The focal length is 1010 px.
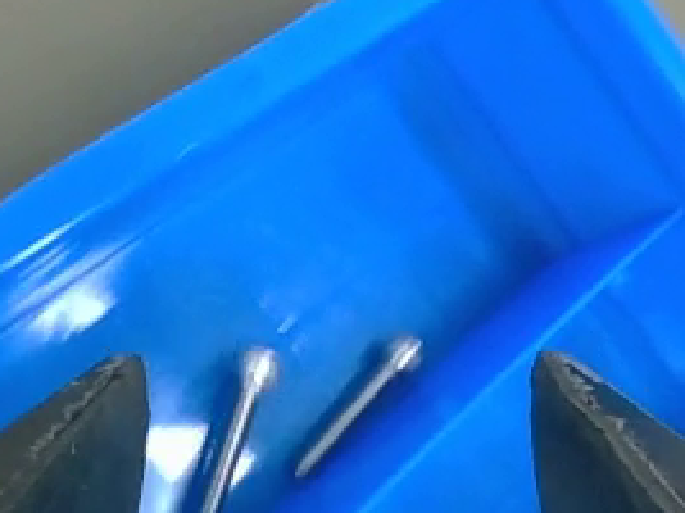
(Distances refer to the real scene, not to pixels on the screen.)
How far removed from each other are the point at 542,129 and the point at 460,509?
0.365 feet

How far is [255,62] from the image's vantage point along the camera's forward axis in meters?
0.203

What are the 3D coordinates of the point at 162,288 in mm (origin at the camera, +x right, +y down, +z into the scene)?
(-48, 8, 265)

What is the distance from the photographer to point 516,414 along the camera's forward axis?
30.1cm

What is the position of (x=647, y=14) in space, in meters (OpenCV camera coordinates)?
(0.077, -0.061, 0.252)

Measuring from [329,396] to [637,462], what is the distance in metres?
0.182

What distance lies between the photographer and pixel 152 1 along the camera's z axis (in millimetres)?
288

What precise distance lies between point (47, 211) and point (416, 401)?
12.3 cm

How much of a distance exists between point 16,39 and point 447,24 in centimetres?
11.9

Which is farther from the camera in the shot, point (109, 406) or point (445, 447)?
point (445, 447)

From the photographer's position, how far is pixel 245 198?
28.0 cm

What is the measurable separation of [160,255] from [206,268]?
1.3 centimetres

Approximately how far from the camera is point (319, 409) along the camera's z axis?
276 millimetres

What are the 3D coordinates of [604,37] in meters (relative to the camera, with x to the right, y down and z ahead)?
(0.067, -0.056, 0.256)

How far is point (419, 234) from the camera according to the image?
0.303 meters

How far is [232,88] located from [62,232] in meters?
0.045

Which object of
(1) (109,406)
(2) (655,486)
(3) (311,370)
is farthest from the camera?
(3) (311,370)

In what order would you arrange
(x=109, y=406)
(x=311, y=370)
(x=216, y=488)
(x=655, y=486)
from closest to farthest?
(x=655, y=486)
(x=109, y=406)
(x=216, y=488)
(x=311, y=370)

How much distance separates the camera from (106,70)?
0.910 feet

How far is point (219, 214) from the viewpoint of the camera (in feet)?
0.905

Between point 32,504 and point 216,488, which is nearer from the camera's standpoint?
point 32,504

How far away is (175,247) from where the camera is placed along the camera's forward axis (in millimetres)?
268

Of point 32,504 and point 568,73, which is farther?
point 568,73
